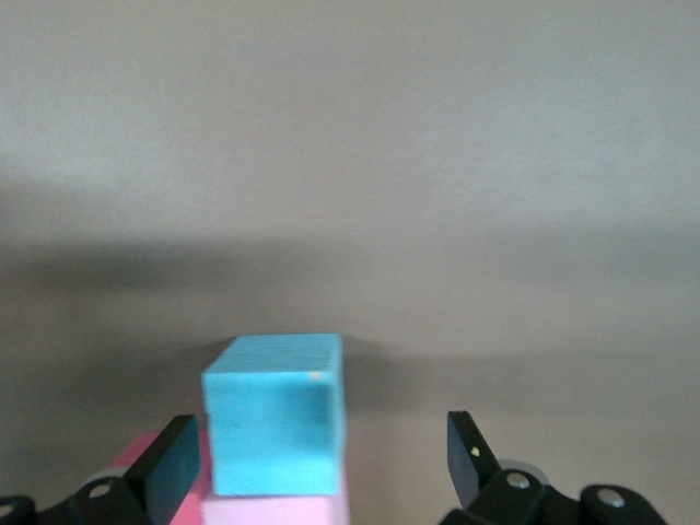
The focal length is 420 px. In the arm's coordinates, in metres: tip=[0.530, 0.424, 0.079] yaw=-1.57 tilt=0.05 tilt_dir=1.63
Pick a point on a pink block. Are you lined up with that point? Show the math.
Pink block: pixel (278, 509)
Going straight down, the gripper lands at: (329, 398)
Gap right in the image ~ -0.024 m
Gap up in the image ~ -0.053 m
Image right, in the arm's axes = (cos(yaw), sin(yaw)) = (cos(-1.57), sin(-1.57)) = (0.001, -1.000)
Image up, in the arm's axes = (-sin(yaw), cos(yaw)) = (1.000, 0.001)
Move = gap right * image right + gap up * image up = -0.024 * (0.001, -1.000) + (-0.053) * (1.000, 0.001) = (-0.053, 0.024) m
Target = tip + move = (0.530, 0.424) + (-0.053, 0.024) = (0.477, 0.448) m
Length of the move = sqrt((-0.053)**2 + 0.024**2) = 0.058 m
Lined up (within 0.02 m)? 0.058 >= 0.02, so no
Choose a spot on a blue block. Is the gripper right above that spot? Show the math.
Blue block: pixel (273, 388)
Going straight down, the gripper lands at: (329, 398)
Gap right in the image ~ -0.023 m
Gap up in the image ~ 0.005 m
Image right, in the arm's axes = (cos(yaw), sin(yaw)) = (cos(-1.57), sin(-1.57)) = (0.001, -1.000)
Image up, in the arm's axes = (-sin(yaw), cos(yaw)) = (1.000, 0.001)
Move = gap right * image right + gap up * image up = -0.023 * (0.001, -1.000) + 0.005 * (1.000, 0.001) = (0.005, 0.023) m
Target = tip + move = (0.530, 0.424) + (0.005, 0.023) = (0.535, 0.447) m
Length of the move = sqrt(0.005**2 + 0.023**2) = 0.024 m
Lined up (within 0.02 m)? 0.024 >= 0.02, so no
